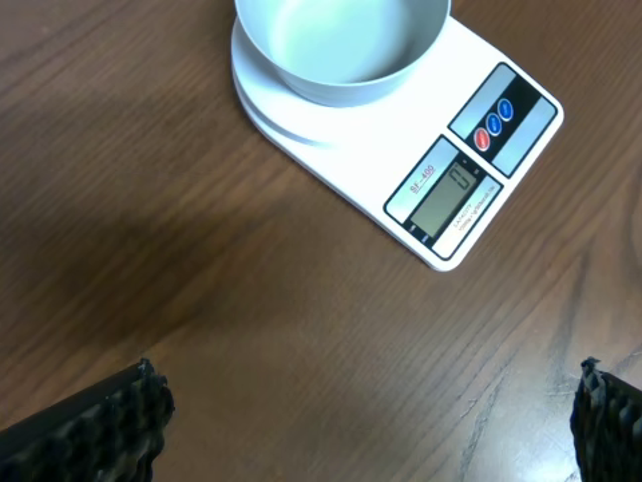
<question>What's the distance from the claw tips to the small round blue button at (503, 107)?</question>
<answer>260 millimeters</answer>
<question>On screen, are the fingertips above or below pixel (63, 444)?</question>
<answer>above</answer>
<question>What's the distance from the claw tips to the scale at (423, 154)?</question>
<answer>216 millimeters</answer>
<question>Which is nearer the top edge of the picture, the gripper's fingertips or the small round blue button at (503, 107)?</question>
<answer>the small round blue button at (503, 107)</answer>
